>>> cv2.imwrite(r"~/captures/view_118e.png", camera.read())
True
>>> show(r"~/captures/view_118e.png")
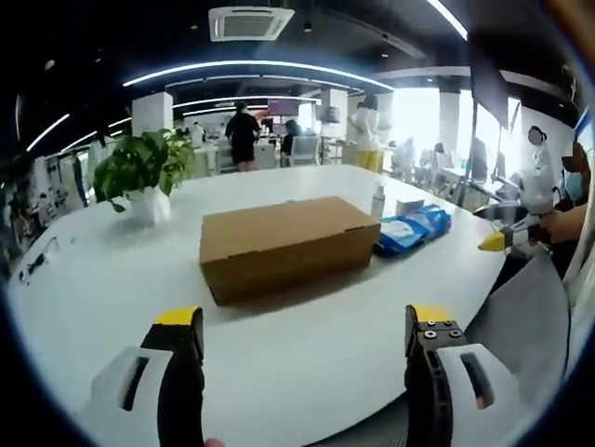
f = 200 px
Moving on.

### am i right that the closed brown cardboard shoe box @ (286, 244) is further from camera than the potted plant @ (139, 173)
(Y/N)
N

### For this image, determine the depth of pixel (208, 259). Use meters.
0.2 m

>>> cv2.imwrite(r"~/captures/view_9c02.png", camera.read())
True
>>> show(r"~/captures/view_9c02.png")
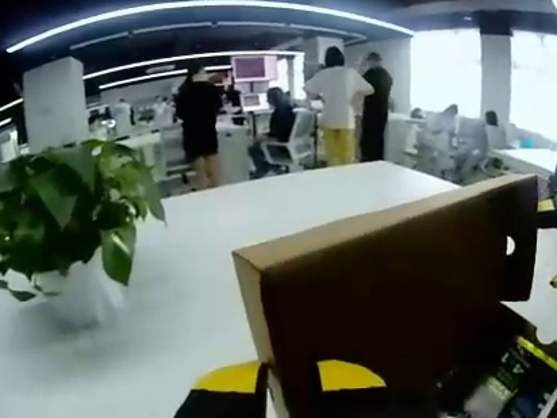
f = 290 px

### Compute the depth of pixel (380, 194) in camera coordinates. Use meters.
0.9 m

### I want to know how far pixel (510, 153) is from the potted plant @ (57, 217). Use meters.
2.8 m

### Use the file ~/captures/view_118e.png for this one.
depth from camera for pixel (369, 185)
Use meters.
0.9 m

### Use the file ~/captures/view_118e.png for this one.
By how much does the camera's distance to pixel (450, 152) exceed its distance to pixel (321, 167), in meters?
1.7 m

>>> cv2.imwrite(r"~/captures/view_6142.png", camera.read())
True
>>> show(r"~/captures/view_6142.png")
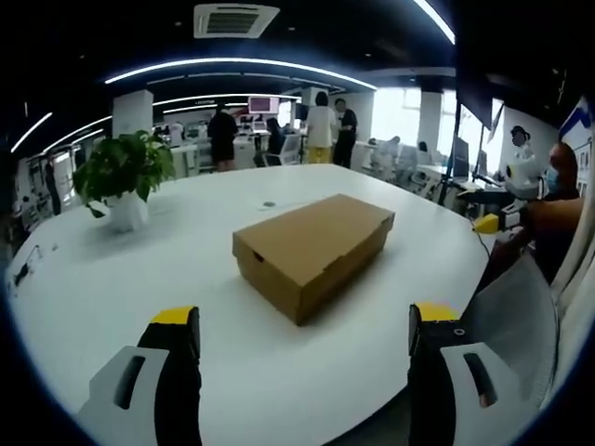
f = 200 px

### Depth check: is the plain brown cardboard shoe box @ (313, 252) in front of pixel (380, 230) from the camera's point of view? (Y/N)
Y

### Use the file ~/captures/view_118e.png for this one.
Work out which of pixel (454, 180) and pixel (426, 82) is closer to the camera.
pixel (454, 180)

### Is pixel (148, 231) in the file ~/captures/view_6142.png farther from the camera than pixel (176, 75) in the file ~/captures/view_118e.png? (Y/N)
N

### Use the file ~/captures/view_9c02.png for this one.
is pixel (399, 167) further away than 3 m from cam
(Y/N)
N

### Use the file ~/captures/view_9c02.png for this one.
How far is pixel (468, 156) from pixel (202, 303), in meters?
4.0 m

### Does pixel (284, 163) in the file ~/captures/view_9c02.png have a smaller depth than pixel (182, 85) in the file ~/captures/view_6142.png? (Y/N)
Y

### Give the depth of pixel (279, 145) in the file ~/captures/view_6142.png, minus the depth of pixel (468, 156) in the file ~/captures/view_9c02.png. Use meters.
-0.4 m

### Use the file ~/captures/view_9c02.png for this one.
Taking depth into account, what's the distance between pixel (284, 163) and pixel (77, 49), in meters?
4.4 m

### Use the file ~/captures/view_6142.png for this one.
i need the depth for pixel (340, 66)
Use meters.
3.7 m

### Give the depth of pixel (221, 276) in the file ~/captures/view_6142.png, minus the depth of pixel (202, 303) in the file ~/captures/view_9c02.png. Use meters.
-0.1 m

